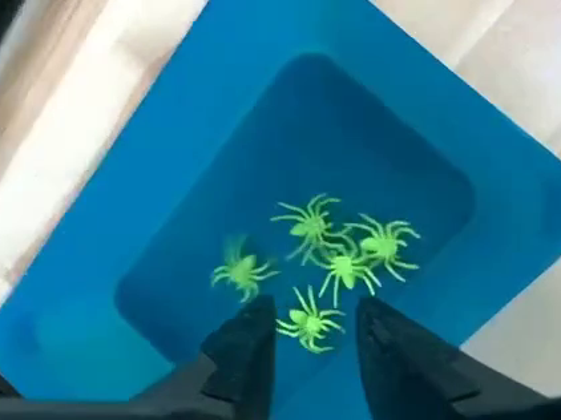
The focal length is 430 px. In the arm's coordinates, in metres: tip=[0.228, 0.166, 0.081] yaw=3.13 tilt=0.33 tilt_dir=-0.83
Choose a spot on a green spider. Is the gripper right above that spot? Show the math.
Green spider: at (382, 243)
Going straight down, the gripper lands at: (349, 263)
Gap right in the picture ≈ 0.015 m
Gap up in the picture ≈ 0.009 m
Picture right, in the arm's axes = (cos(yaw), sin(yaw)) = (cos(3.13), sin(3.13)) = (-1.000, 0.012)
Picture up, in the arm's axes = (-sin(yaw), cos(yaw)) = (-0.012, -1.000)
Move = gap right · picture right + gap up · picture up = 0.015 · (-1.000, 0.012) + 0.009 · (-0.012, -1.000) = (-0.015, -0.009) m
Target = tip + move = (0.228, 0.166) + (-0.015, -0.009) = (0.213, 0.157) m
Length of the move = √((-0.015)² + (-0.009)²) = 0.017 m
Lined up (within 0.02 m)? 0.017 < 0.02, so yes
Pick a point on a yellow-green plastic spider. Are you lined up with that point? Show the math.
Yellow-green plastic spider: at (309, 327)
Going straight down, the gripper lands at: (349, 263)
Gap right in the picture ≈ -0.019 m
Gap up in the picture ≈ -0.032 m
Picture right, in the arm's axes = (cos(yaw), sin(yaw)) = (cos(3.13), sin(3.13)) = (-1.000, 0.012)
Picture up, in the arm's axes = (-sin(yaw), cos(yaw)) = (-0.012, -1.000)
Move = gap right · picture right + gap up · picture up = -0.019 · (-1.000, 0.012) + (-0.032) · (-0.012, -1.000) = (0.019, 0.032) m
Target = tip + move = (0.228, 0.166) + (0.019, 0.032) = (0.247, 0.198) m
Length of the move = √(0.019² + 0.032²) = 0.037 m
Lined up (within 0.02 m)? 0.037 ≥ 0.02, so no
